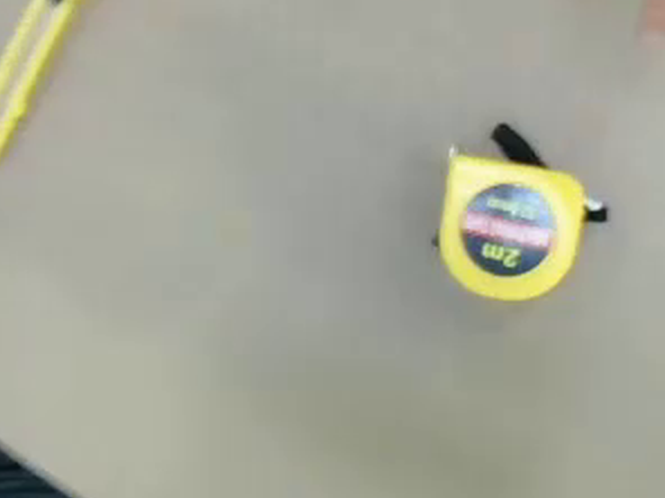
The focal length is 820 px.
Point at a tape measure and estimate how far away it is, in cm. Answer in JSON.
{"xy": [517, 214], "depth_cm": 33.5}
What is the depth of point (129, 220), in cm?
37.5
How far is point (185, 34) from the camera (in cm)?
36.3
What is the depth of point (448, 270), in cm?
36.3
